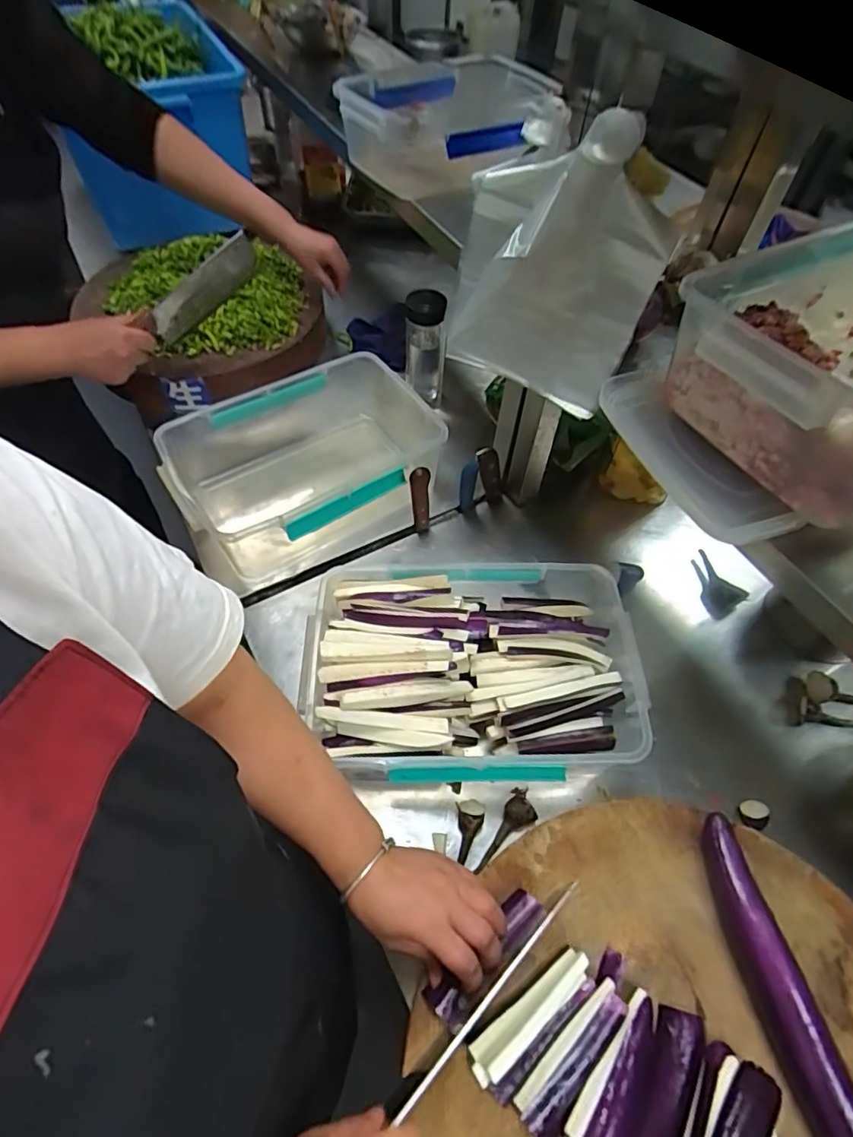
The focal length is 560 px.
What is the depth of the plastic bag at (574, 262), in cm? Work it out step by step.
Edge pixels: (638, 113), (510, 379)
Real size ~ 31.1 cm
Size in the image = sqrt((638 - 510)**2 + (379 - 113)**2) = 295 px
Depth = focal length * real size / size in the image = 560 * 31.1 / 295 = 59.0 cm
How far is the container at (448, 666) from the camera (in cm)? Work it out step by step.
Edge pixels: (298, 686), (645, 677)
Real size ~ 42.3 cm
Size in the image = sqrt((645 - 298)**2 + (686 - 677)**2) = 347 px
Depth = focal length * real size / size in the image = 560 * 42.3 / 347 = 68.3 cm
